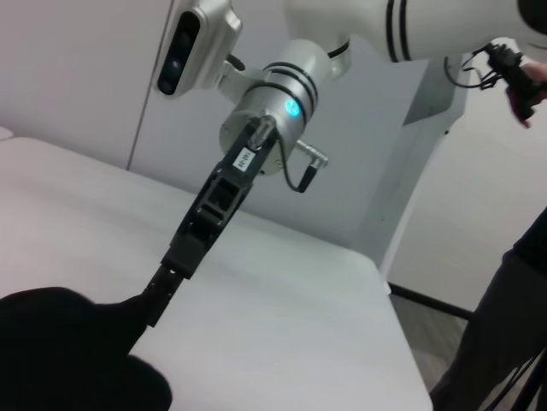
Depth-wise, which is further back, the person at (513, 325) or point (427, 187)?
point (427, 187)
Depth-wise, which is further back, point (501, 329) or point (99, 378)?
point (501, 329)
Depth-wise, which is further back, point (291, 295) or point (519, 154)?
point (519, 154)
